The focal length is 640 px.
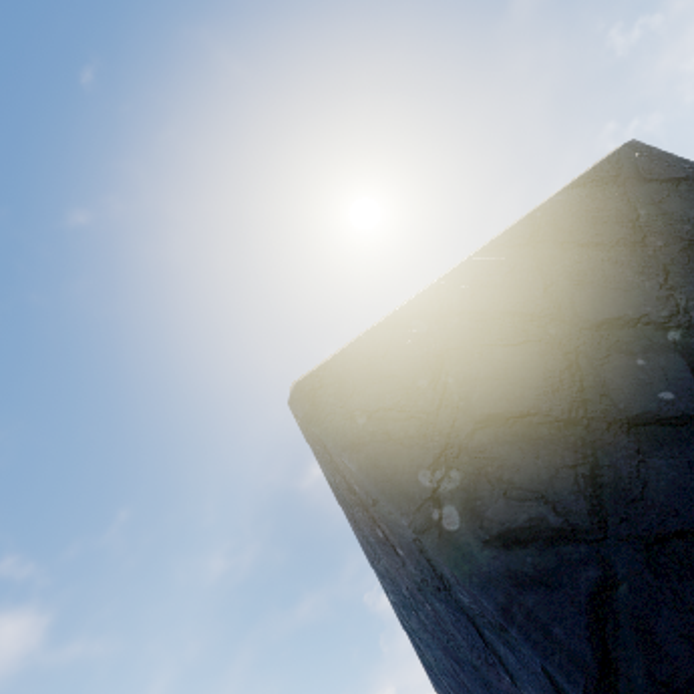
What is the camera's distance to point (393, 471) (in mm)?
1344

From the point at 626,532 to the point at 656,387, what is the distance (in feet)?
1.12

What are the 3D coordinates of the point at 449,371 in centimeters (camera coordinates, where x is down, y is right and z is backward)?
(5, 22, -149)

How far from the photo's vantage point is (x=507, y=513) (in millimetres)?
1267

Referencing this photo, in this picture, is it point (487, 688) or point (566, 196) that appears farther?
point (566, 196)

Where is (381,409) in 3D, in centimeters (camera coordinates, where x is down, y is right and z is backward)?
(13, 6, -144)

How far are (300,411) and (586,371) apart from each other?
0.64 meters

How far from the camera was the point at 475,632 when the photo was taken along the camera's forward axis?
1.36 m

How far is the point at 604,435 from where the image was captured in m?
1.35

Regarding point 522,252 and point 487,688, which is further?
point 522,252

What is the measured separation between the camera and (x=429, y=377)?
148 cm

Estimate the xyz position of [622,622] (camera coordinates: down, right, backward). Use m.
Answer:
(0.44, 0.44, -1.13)

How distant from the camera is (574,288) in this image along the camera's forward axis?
161 cm

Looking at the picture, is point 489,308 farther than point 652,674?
Yes

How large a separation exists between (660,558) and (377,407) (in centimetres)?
59

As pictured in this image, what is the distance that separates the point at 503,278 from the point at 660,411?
478mm

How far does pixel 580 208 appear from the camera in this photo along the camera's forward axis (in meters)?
1.79

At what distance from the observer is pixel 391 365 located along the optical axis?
4.98 feet

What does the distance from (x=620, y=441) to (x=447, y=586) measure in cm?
45

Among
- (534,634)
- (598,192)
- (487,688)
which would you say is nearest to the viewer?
(534,634)

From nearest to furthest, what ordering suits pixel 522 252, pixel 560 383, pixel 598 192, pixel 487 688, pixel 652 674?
1. pixel 652 674
2. pixel 560 383
3. pixel 487 688
4. pixel 522 252
5. pixel 598 192

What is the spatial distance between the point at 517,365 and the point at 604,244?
1.52 ft

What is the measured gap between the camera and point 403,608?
1.78 m
